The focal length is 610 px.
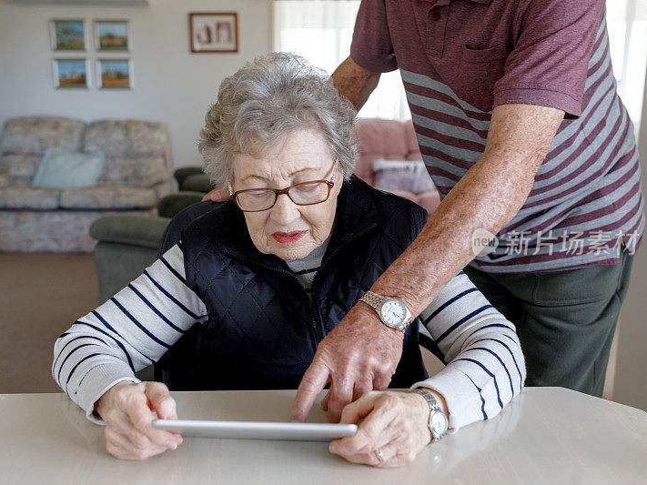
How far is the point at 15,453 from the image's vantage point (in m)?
0.82

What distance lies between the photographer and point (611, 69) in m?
1.34

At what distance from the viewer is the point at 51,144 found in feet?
20.2

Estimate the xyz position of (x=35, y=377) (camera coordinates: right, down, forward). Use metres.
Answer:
(-1.43, 0.67, 2.99)

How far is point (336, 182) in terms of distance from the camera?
1205 millimetres

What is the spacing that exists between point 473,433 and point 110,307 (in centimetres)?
69

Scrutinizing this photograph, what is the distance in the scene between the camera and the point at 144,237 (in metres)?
2.47

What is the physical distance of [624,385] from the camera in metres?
2.19

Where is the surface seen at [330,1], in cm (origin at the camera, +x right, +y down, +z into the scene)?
(7, -248, 626)

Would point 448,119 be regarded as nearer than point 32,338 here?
Yes

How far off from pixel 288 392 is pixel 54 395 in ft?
1.28

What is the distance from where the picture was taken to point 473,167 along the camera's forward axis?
3.28 feet

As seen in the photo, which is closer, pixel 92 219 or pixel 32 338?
pixel 32 338

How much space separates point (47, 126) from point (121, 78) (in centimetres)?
92

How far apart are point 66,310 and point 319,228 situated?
3.31 metres

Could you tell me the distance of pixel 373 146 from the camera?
5.62 meters

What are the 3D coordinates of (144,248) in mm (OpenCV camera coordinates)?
(-752, 27, 2536)

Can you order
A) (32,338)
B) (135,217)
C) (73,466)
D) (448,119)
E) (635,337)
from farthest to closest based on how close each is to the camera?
(32,338)
(135,217)
(635,337)
(448,119)
(73,466)

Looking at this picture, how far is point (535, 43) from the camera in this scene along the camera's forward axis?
1.04 metres

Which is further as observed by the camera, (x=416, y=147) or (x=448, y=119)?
(x=416, y=147)

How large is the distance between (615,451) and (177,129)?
6.35m

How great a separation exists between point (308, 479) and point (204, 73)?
6282 millimetres

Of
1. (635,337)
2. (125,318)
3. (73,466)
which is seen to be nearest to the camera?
(73,466)
